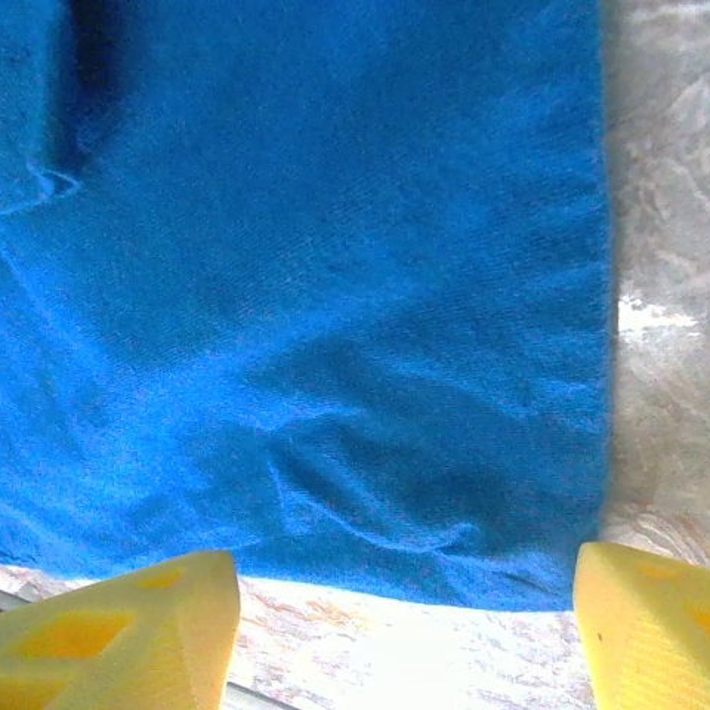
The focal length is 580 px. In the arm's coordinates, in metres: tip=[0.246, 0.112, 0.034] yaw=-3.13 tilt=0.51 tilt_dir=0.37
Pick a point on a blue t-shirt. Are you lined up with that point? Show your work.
Blue t-shirt: at (296, 296)
Where the gripper would land: (456, 486)
Offset right in the image ≈ -0.030 m
Offset up in the image ≈ 0.035 m
Image right, in the arm's axes = (cos(yaw), sin(yaw)) = (cos(-3.13), sin(-3.13)) = (-1.000, -0.012)
Image up, in the arm's axes = (-sin(yaw), cos(yaw)) = (0.012, -1.000)
Move = offset right × image right + offset up × image up = -0.030 × (-1.000, -0.012) + 0.035 × (0.012, -1.000) = (0.030, -0.035) m
New position = tip + move = (0.246, 0.112) + (0.030, -0.035) = (0.276, 0.077) m
Distance to move = √(0.030² + (-0.035)²) = 0.046 m
Lined up (within 0.02 m)? 0.046 ≥ 0.02, so no
